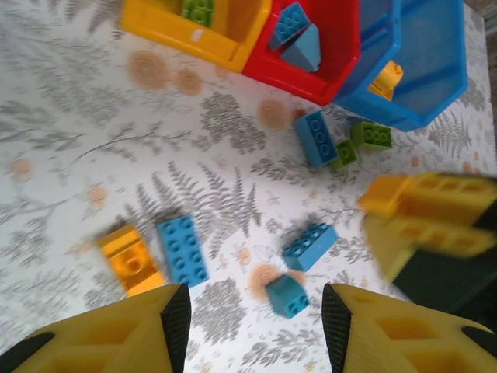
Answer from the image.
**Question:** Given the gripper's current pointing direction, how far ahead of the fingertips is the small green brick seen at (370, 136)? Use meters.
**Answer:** 0.344

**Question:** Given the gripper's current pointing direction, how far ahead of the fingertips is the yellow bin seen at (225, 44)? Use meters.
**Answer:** 0.255

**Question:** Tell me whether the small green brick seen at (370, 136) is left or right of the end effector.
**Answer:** right

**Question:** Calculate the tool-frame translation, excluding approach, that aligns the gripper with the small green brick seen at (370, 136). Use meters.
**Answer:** right: 0.164 / down: 0.049

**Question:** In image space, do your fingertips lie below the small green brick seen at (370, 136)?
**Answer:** Yes

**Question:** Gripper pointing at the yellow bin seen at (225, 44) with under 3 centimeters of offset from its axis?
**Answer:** No

